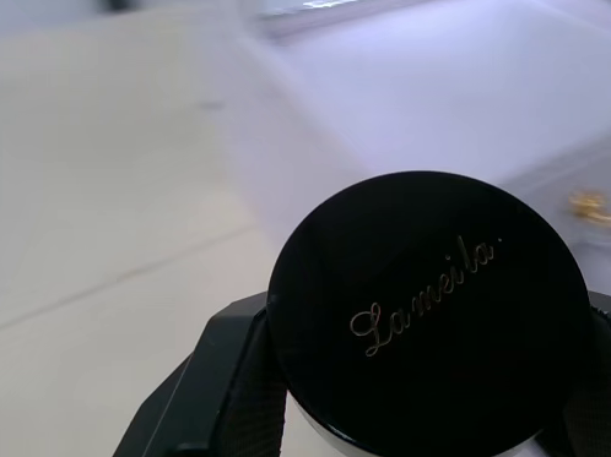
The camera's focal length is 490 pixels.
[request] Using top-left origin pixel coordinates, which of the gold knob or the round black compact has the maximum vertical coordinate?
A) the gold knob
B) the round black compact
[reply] B) the round black compact
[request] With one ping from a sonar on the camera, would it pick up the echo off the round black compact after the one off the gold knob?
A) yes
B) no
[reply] B) no
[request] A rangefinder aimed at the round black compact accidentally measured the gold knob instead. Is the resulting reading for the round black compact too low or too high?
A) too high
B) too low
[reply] A) too high
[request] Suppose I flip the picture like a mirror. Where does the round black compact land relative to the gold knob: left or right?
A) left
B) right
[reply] B) right
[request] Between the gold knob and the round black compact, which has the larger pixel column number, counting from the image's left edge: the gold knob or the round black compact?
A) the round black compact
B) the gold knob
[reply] B) the gold knob
